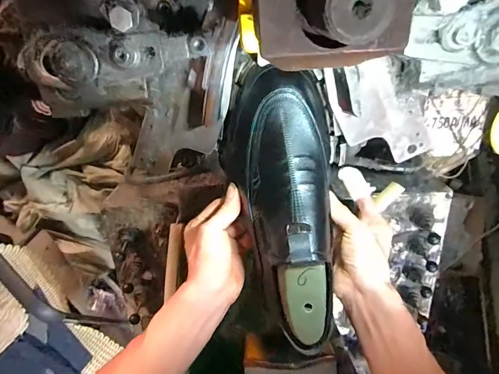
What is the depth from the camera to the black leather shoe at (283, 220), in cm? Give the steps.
Edges: (298, 72), (301, 349)
Physical size across the line of sight ≈ 30.6 cm
Size in pixels = √((301 − 298)² + (349 − 72)²) = 277 px
Focal length ≈ 350 px
Depth = focal length × physical size / size in pixels = 350 × 30.6 / 277 = 38.7 cm
